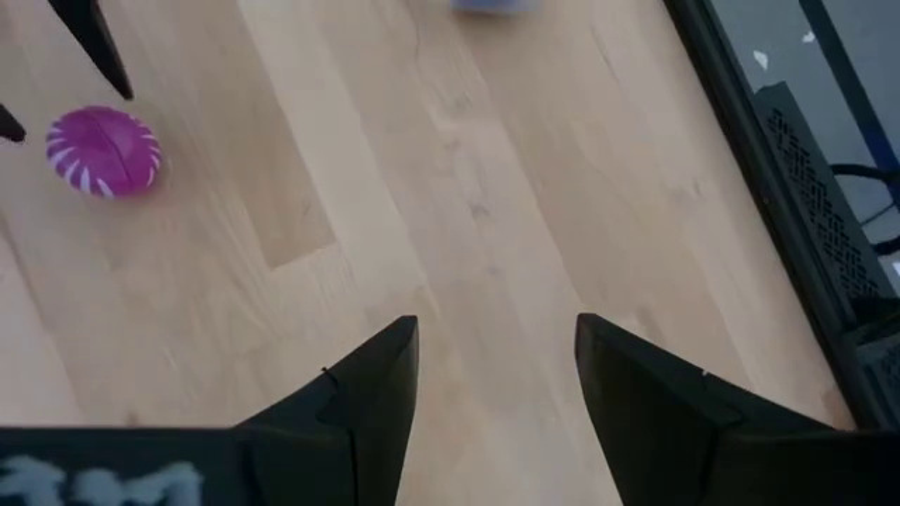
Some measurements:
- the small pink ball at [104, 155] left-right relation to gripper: Left
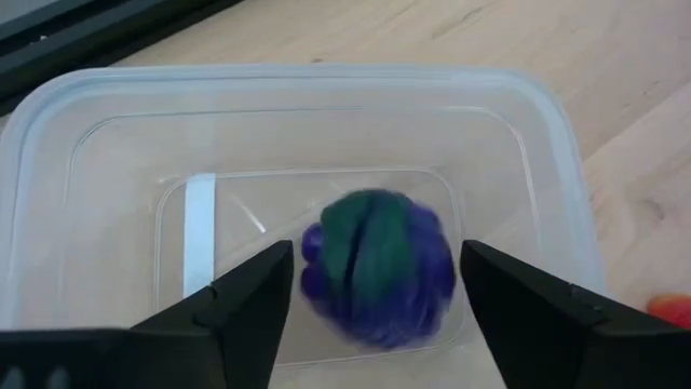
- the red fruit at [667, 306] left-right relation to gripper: Right
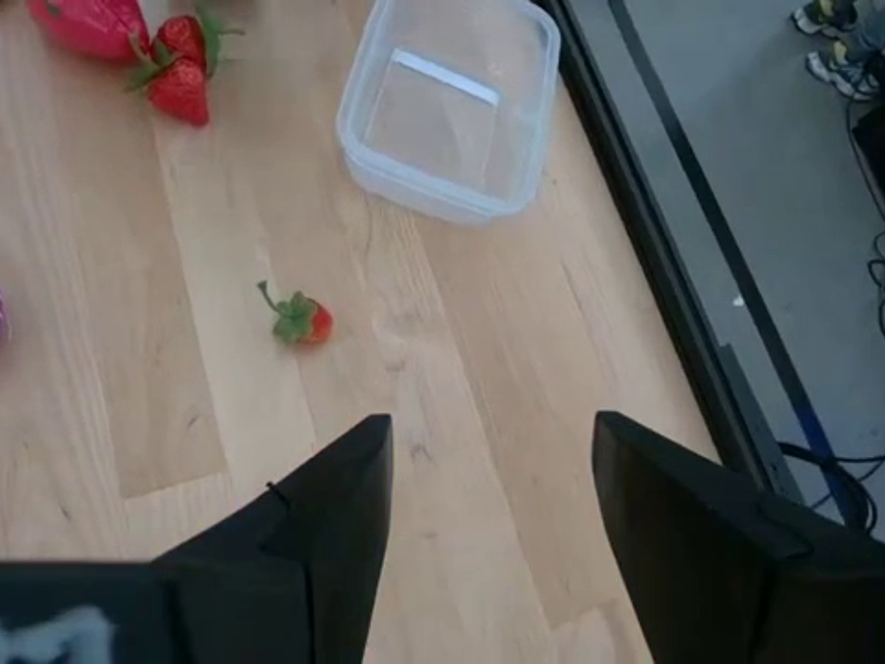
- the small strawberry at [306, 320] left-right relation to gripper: Left
